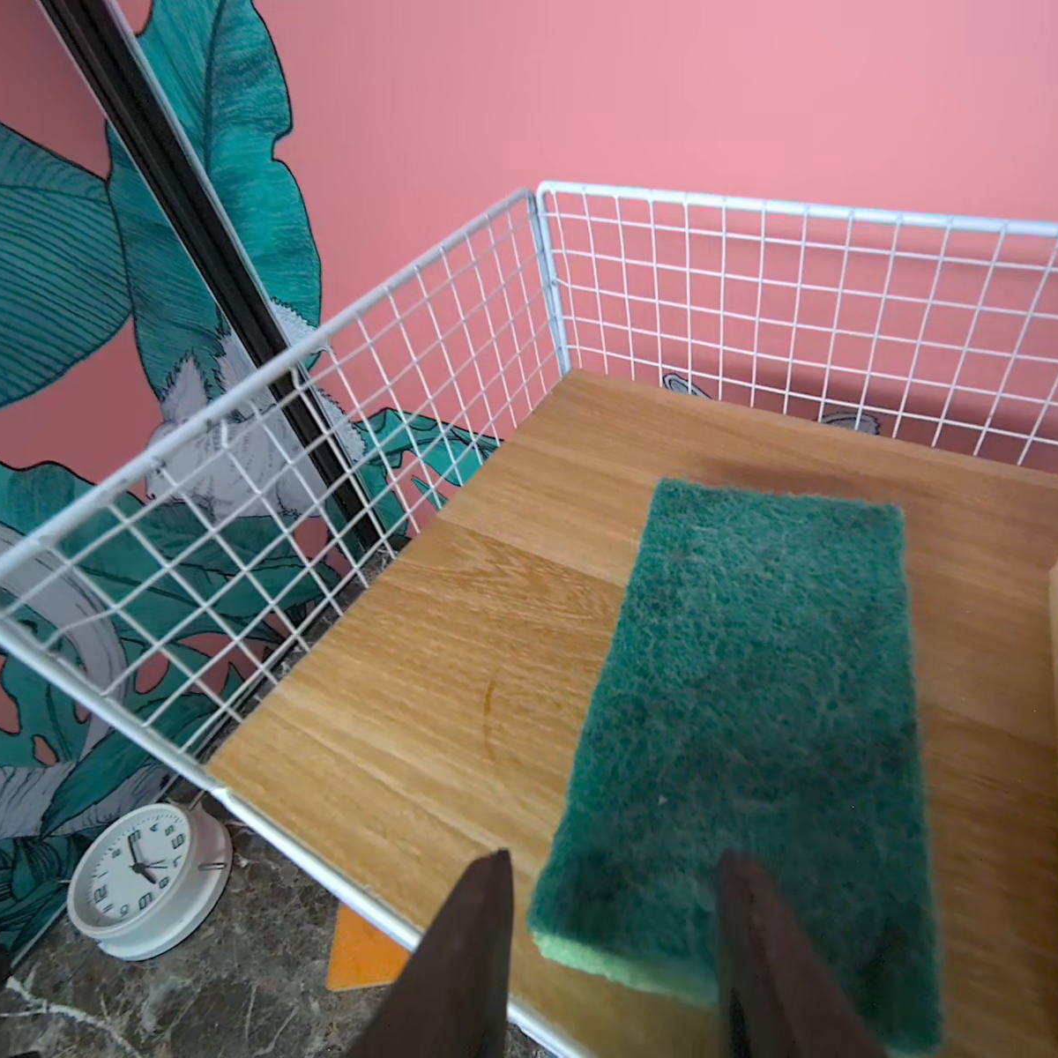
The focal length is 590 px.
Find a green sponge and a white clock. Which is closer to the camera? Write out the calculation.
Green sponge: at (748, 740), depth ≈ 12.3 cm
White clock: at (148, 879), depth ≈ 51.6 cm
Compare the depths: 12.3 < 51.6
Answer: green sponge
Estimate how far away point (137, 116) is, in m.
0.50
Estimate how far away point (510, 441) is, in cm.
23.3
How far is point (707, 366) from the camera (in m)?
0.46
